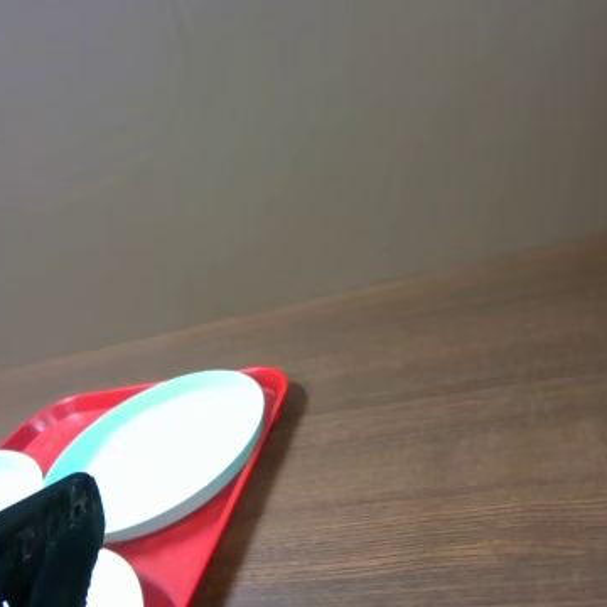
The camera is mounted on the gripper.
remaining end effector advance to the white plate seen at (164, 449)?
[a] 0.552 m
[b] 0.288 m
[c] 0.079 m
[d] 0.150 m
[b] 0.288 m
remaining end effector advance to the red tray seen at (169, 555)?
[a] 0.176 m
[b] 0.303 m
[a] 0.176 m
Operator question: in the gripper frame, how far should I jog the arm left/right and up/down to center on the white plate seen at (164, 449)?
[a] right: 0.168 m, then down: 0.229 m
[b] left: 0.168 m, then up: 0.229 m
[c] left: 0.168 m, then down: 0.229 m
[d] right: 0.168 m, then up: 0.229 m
[c] left: 0.168 m, then down: 0.229 m
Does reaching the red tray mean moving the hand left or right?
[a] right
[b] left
[b] left
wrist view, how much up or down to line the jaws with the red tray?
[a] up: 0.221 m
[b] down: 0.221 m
[b] down: 0.221 m
